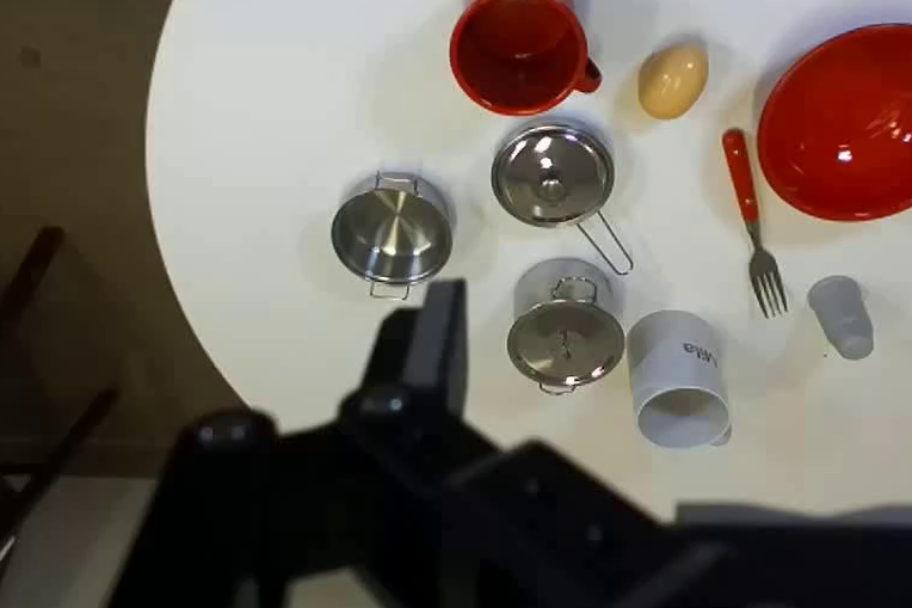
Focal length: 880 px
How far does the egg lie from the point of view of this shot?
Roughly 643 mm from the viewpoint.

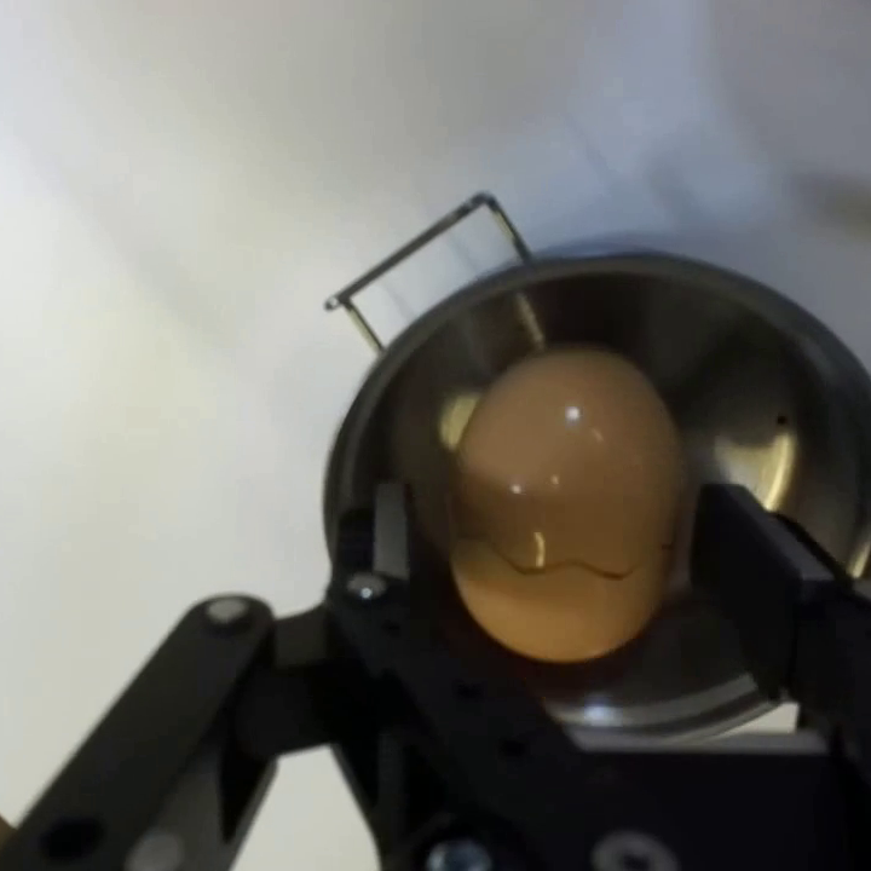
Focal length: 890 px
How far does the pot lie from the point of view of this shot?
Roughly 181 mm from the viewpoint.

